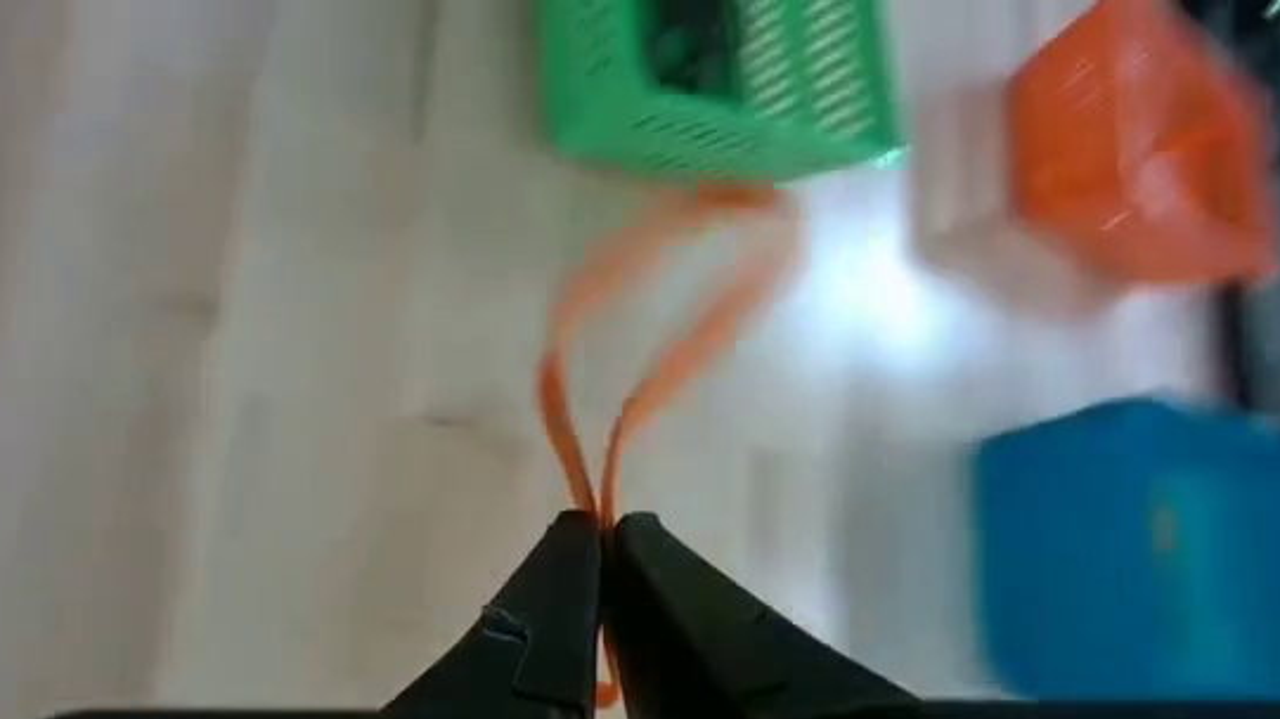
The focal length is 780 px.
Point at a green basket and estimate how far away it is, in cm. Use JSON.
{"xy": [644, 128], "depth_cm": 21.6}
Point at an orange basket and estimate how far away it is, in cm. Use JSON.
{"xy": [1117, 91], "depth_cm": 35.0}
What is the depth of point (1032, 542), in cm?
30.8
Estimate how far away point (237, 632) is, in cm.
18.0
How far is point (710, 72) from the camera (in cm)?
28.8
